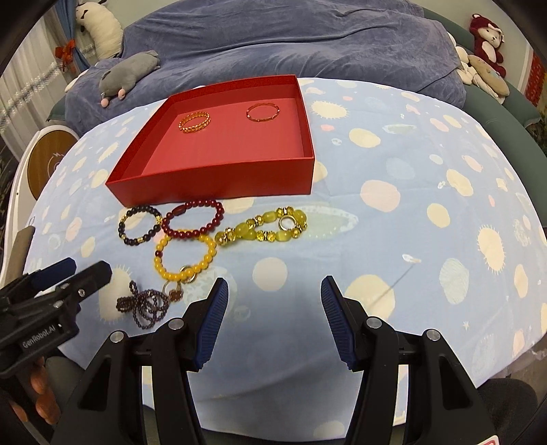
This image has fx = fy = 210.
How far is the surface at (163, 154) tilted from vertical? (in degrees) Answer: About 88 degrees.
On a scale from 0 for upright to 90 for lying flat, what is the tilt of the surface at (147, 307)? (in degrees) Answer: About 88 degrees.
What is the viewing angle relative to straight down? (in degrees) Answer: About 33 degrees.
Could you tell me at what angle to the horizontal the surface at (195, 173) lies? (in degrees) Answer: About 89 degrees.
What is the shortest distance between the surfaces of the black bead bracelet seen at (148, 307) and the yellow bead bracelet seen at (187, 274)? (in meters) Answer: About 0.013 m.
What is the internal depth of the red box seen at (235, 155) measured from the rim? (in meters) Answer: About 0.048 m.
